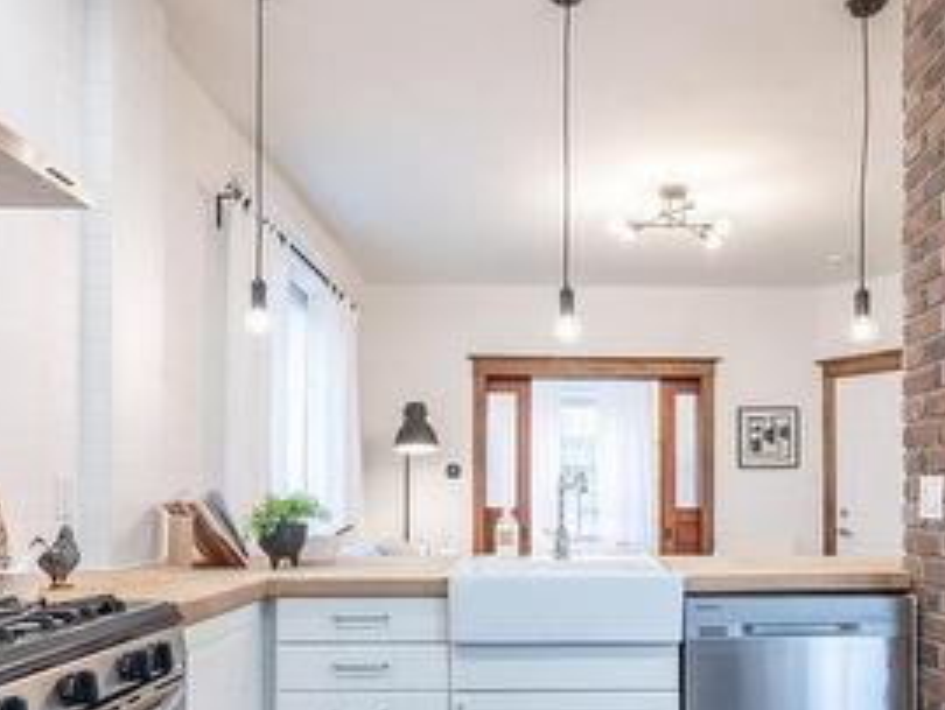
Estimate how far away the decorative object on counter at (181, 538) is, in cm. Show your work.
Endpoints: (178, 500), (180, 567)
Actual size ≈ 20.6 cm
Apparent size = √((180 − 178)² + (567 − 500)²) = 67 px
Focal length ≈ 940 px
Depth = focal length × actual size ÷ apparent size = 940 × 20.6 ÷ 67 = 289.0 cm
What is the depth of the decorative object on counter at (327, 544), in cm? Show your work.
Endpoints: (300, 563), (353, 526)
Actual size ≈ 20.8 cm
Apparent size = √((353 − 300)² + (563 − 526)²) = 65 px
Depth = focal length × actual size ÷ apparent size = 940 × 20.8 ÷ 65 = 300.8 cm
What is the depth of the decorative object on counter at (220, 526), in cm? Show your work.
Endpoints: (206, 492), (235, 569)
Actual size ≈ 24.8 cm
Apparent size = √((235 − 206)² + (569 − 492)²) = 82 px
Depth = focal length × actual size ÷ apparent size = 940 × 24.8 ÷ 82 = 284.3 cm
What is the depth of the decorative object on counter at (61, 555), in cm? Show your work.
Endpoints: (60, 525), (60, 587)
Actual size ≈ 13.9 cm
Apparent size = 587 − 525 = 62 px
Depth = focal length × actual size ÷ apparent size = 940 × 13.9 ÷ 62 = 210.7 cm
